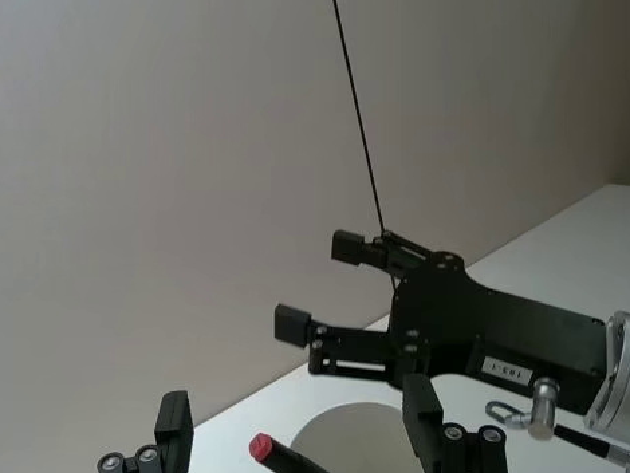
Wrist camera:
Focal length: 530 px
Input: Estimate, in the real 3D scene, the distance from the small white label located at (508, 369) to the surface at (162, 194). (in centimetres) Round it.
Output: About 33 centimetres
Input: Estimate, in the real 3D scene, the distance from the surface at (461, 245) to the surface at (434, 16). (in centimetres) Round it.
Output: About 28 centimetres
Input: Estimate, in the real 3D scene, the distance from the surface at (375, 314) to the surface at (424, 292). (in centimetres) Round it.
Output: About 40 centimetres
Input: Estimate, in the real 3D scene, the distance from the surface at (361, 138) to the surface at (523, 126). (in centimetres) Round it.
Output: About 27 centimetres
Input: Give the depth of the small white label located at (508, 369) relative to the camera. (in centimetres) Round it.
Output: About 21 centimetres
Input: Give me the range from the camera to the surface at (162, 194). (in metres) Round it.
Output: About 0.45 metres
